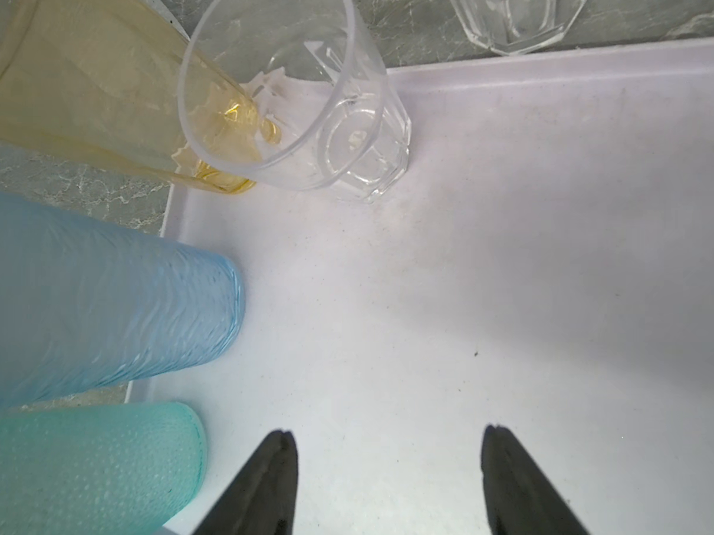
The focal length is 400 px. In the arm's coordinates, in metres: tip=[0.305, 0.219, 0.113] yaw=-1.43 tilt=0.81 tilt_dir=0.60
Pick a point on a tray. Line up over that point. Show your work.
Tray: at (653, 270)
Going straight down, the gripper lands at: (473, 387)
Gap right in the picture ~ 0.077 m
Gap up in the picture ~ 0.048 m
Picture right, in the arm's axes = (cos(yaw), sin(yaw)) = (cos(-1.43), sin(-1.43)) = (0.140, -0.990)
Picture up, in the arm's axes = (-sin(yaw), cos(yaw)) = (0.990, 0.140)
Move = gap right * picture right + gap up * picture up = 0.077 * (0.140, -0.990) + 0.048 * (0.990, 0.140) = (0.058, -0.070) m
New position = tip + move = (0.305, 0.219) + (0.058, -0.070) = (0.363, 0.149) m
Distance to move = sqrt(0.058**2 + (-0.070)**2) = 0.091 m
Lined up before the move (within 0.02 m)? 0.091 >= 0.02, so no
